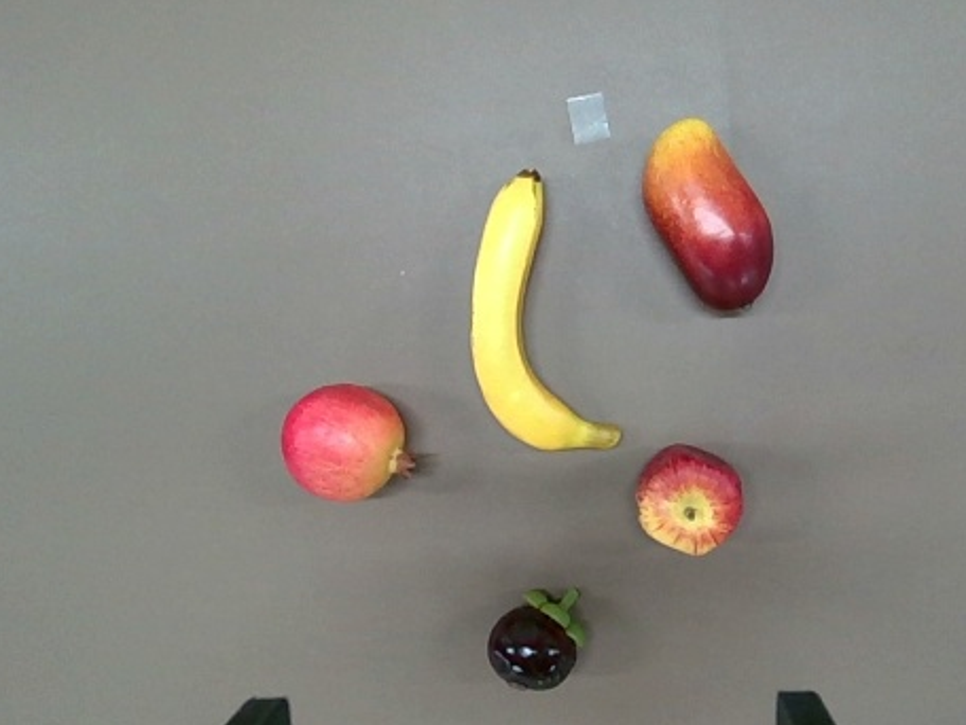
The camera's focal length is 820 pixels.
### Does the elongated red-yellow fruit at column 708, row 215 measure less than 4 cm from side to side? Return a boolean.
false

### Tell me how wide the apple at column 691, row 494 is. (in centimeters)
~6.6 cm

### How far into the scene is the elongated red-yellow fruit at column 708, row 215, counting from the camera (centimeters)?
~49.0 cm

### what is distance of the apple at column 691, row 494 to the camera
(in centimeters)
~51.5 cm

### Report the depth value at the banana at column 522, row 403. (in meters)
~0.537 m

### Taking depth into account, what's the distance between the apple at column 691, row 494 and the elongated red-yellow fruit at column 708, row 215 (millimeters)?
~171 mm

